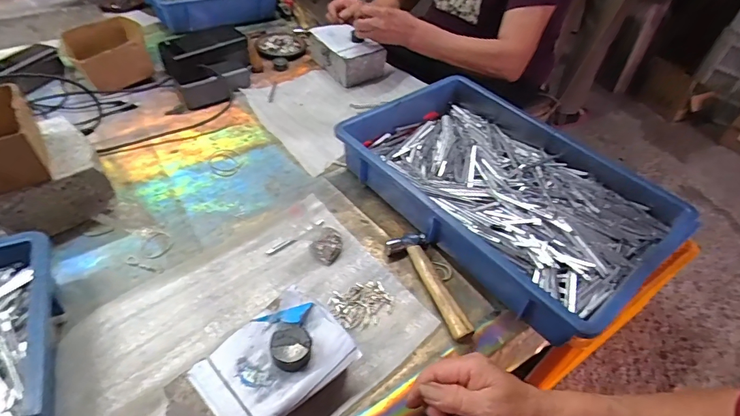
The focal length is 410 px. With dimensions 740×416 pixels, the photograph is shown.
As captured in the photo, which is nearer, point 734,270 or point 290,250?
point 290,250

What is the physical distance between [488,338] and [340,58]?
0.565 metres

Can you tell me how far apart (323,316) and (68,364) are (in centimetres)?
25.8

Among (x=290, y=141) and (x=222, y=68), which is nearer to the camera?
(x=290, y=141)

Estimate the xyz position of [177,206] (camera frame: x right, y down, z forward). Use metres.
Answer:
(-0.271, -0.002, 0.575)

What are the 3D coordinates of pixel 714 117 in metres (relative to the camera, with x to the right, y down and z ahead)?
(1.213, -0.321, 1.437)

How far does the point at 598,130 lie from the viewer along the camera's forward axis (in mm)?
1478

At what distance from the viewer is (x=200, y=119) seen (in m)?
0.705

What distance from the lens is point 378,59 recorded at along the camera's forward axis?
0.808m

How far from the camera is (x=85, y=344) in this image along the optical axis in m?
0.420

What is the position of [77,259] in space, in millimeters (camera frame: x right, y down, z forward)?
(-360, 63, 503)

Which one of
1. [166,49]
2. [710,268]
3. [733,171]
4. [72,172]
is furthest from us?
[733,171]

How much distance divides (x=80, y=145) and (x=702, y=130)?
1.839 metres

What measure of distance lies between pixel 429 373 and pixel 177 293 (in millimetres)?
301

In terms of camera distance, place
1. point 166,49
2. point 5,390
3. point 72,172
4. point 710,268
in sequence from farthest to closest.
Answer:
point 710,268 > point 166,49 > point 72,172 > point 5,390

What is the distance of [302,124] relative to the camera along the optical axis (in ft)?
2.320

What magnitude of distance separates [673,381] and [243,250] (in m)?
1.003

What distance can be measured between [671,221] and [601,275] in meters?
0.147

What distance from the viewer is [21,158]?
0.451 meters

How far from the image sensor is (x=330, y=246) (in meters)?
0.528

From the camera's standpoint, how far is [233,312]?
0.464 m

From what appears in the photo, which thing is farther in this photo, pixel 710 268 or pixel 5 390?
pixel 710 268

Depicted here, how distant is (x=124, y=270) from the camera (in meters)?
0.497
